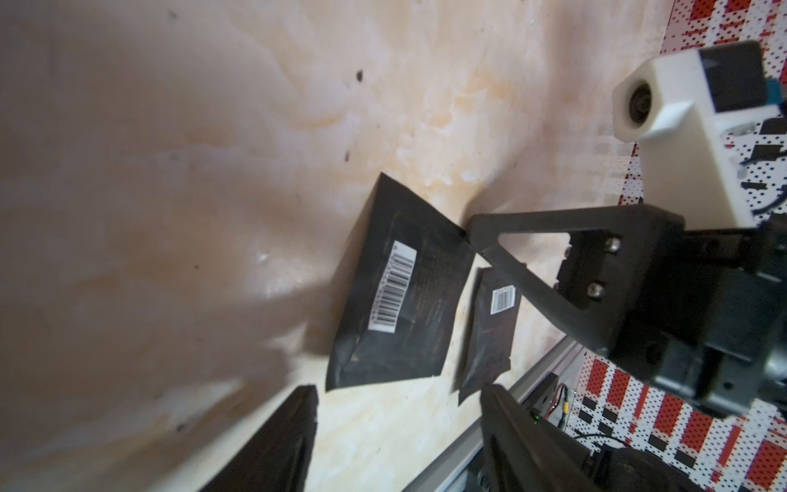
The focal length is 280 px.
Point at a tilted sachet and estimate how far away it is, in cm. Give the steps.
Pixel: (404, 298)
Edge pixels: (381, 383), (429, 204)
Apparent size = √((429 − 381)² + (383 − 204)²) = 185 px
Physical size ≈ 8.5 cm
Distance from the camera = focal length × physical size ÷ apparent size = 280 × 8.5 ÷ 185 = 12.9 cm
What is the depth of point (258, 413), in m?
0.098
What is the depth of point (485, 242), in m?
0.149
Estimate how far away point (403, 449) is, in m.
0.170
